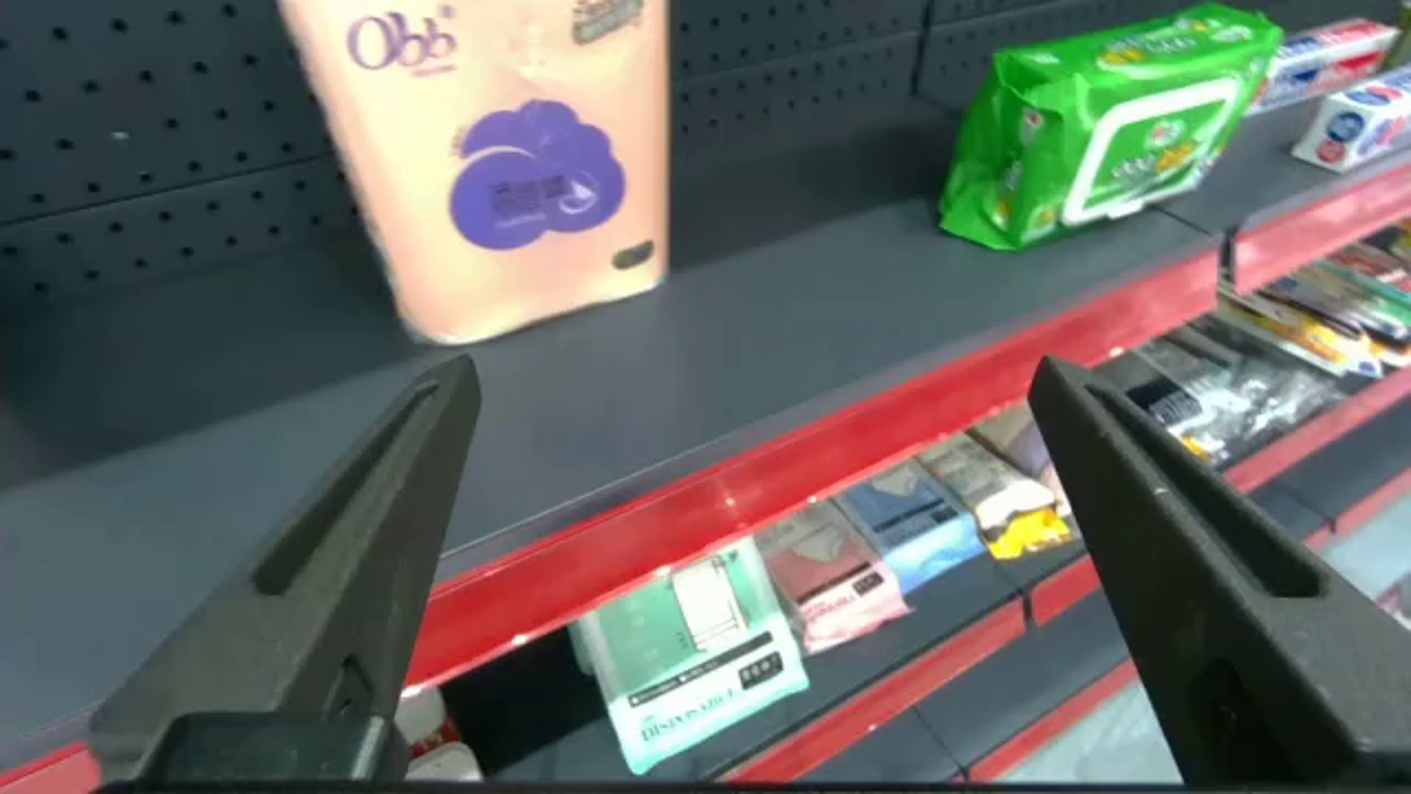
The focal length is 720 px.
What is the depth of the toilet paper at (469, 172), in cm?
35.7
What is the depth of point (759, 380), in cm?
36.5
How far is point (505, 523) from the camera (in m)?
0.304
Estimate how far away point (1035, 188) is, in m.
0.419
